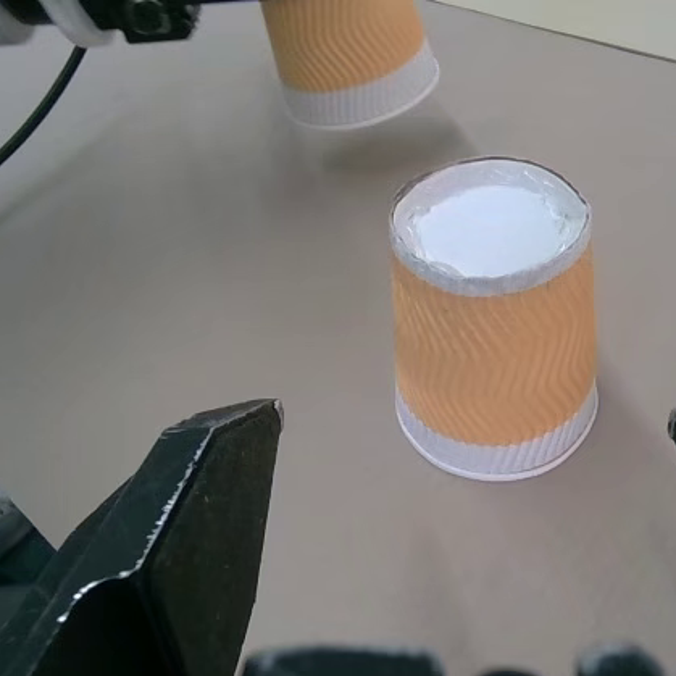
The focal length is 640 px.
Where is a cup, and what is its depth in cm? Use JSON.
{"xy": [494, 310], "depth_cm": 17.4}
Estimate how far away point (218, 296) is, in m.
0.291
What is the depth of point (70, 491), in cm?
23.3
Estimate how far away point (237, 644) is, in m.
0.079
